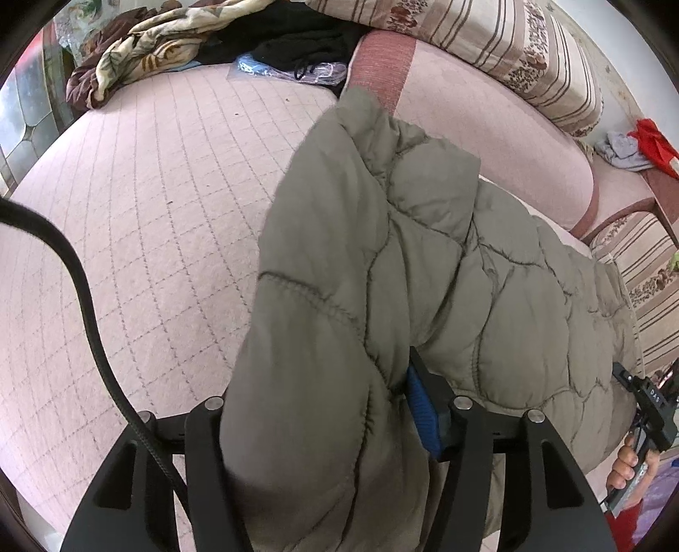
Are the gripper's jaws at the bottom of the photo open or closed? Open
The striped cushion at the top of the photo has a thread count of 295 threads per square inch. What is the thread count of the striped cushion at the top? Its thread count is 295 threads per square inch.
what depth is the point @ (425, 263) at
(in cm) about 14.9 centimetres
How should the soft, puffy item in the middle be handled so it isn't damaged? Grip a fold of the fabric gently and lift slowly so the stitching doesn't snag or tear.
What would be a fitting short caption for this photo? Handling a puffy quilted item on a sofa
